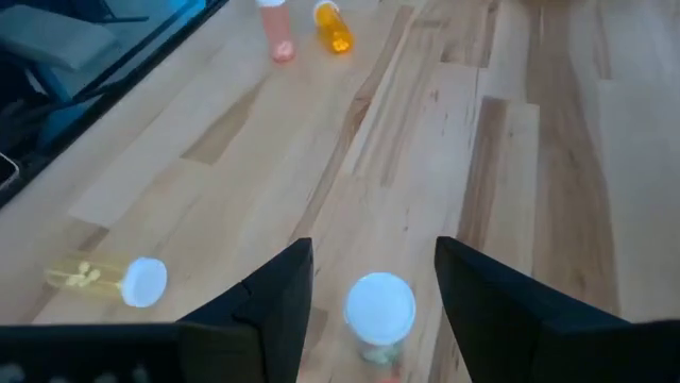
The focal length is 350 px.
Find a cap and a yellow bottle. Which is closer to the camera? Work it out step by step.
Cap: pixel (380, 299), depth ≈ 13.1 cm
Yellow bottle: pixel (334, 32), depth ≈ 34.1 cm
Depths: 13.1 < 34.1
Closer to the camera: cap
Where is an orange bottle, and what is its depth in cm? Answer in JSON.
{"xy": [287, 47], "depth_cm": 32.9}
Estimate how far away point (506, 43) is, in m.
0.332
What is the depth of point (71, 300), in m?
0.203
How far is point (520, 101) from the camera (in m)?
0.280
